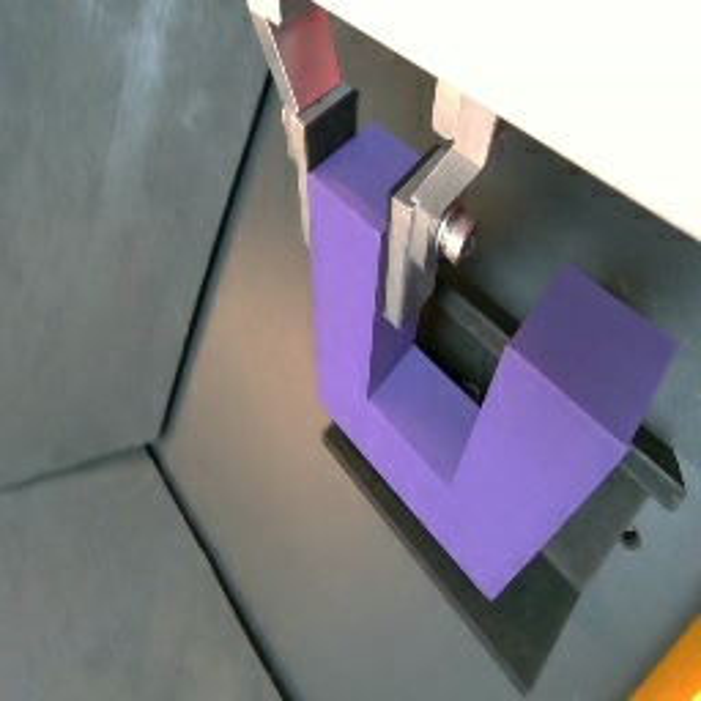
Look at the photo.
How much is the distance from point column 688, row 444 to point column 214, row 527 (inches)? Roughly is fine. 12in
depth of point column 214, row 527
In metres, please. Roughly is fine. 0.33m
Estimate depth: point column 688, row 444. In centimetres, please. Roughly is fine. 16cm
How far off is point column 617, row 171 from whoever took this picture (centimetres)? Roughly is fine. 6cm
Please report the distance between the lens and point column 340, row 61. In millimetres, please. 251mm
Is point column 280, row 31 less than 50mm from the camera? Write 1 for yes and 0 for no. 0
